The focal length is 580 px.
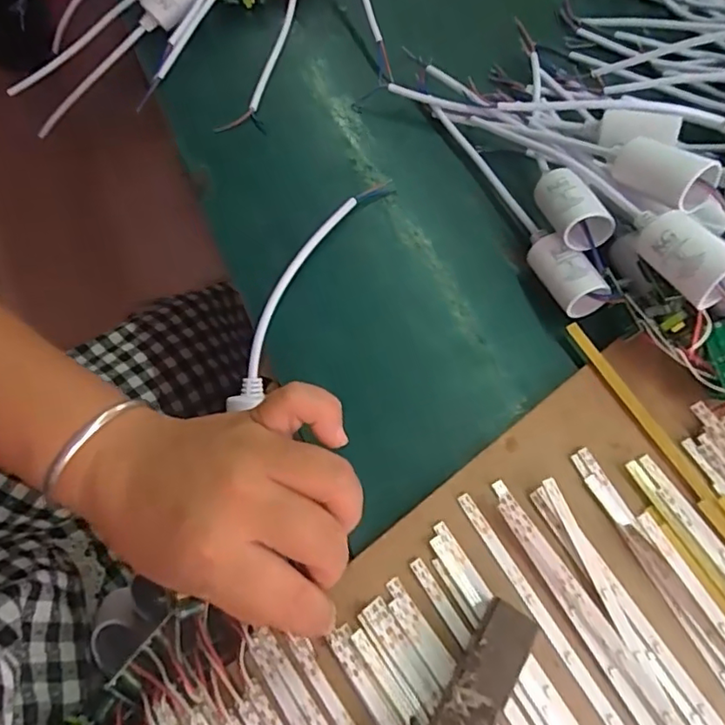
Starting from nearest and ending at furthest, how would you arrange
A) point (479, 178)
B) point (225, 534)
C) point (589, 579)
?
point (225, 534)
point (589, 579)
point (479, 178)

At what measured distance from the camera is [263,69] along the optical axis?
412 mm

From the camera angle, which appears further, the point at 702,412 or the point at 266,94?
the point at 266,94

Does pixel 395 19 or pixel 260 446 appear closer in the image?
pixel 260 446

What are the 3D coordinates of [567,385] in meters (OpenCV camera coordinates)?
(0.109, 0.010, 0.319)

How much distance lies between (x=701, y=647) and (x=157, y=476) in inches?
9.62

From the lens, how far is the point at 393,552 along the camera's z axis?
28.7 cm

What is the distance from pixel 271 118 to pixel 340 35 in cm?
10.4

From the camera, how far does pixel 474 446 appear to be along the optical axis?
30.6 cm

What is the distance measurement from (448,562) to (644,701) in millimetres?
92

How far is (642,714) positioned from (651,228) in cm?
21.2

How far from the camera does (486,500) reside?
0.972ft

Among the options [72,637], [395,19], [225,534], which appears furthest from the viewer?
[395,19]

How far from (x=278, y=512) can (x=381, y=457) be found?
71mm

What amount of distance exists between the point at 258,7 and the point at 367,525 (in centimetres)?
40.7

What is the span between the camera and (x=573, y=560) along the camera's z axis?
0.287 m

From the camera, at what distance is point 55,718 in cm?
29.8

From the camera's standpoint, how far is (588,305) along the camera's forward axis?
330 mm

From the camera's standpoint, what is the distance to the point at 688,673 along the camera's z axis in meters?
0.272

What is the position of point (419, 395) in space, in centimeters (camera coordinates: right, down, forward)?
(3.0, 1.5, 31.2)

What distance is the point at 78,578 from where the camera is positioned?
35.5 cm

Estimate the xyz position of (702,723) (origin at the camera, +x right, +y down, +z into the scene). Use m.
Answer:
(0.139, 0.145, 0.266)
